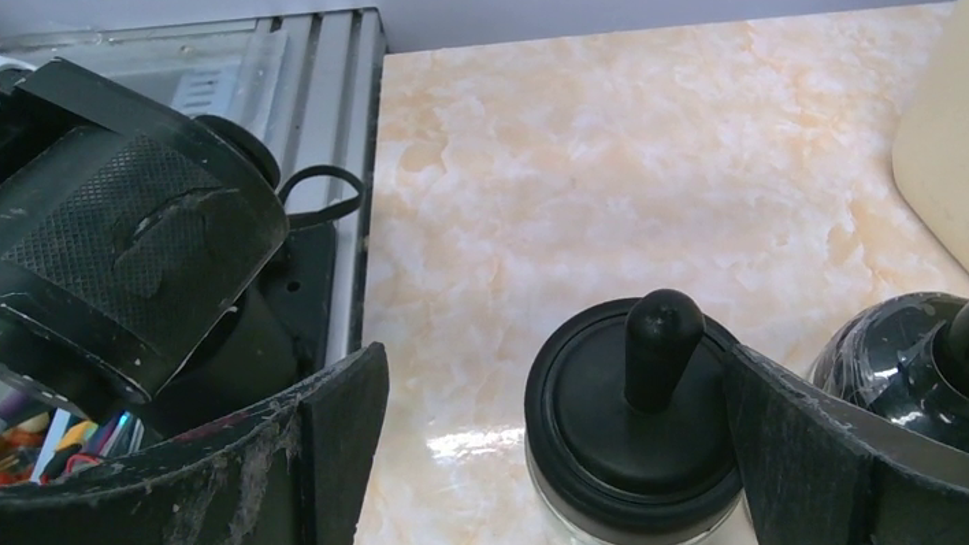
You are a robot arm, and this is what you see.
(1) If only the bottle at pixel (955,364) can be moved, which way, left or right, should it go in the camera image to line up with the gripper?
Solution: left
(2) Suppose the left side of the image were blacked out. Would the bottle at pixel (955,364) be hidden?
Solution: no
